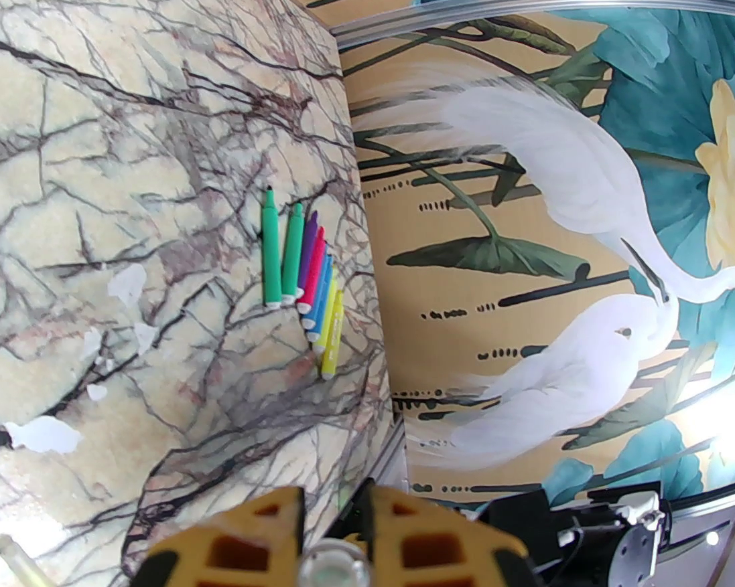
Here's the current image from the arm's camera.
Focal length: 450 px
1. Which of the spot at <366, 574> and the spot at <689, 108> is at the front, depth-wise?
the spot at <366, 574>
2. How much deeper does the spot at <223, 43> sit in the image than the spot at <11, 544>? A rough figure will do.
23 centimetres
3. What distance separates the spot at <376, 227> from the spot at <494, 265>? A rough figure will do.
22 centimetres
